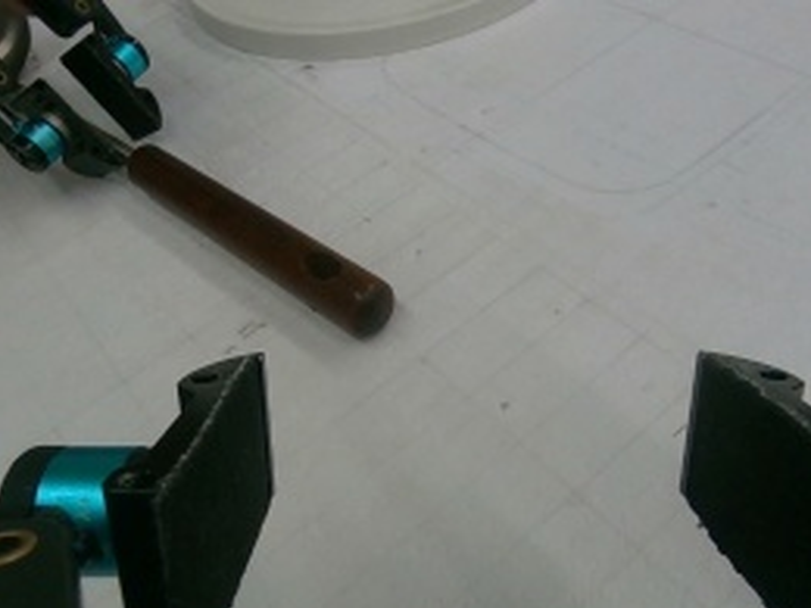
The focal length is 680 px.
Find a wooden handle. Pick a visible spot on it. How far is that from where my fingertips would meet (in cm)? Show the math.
Where the fingertips would meet: pixel (461, 413), depth ≈ 11.2 cm
Wooden handle: pixel (291, 257), depth ≈ 20.5 cm
Forward = object depth - fingertip depth = 20.5 - 11.2 = 9.3 cm
Right of the fingertips ≈ -4.4 cm
Down from the fingertips ≈ -4.2 cm
Total distance = √(forward² + right² + down²) = √(9.3² + (-4.4)² + (-4.2)²) = 11.1 cm
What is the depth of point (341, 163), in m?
0.254
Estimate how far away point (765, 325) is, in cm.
18.4
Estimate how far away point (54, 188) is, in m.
0.273
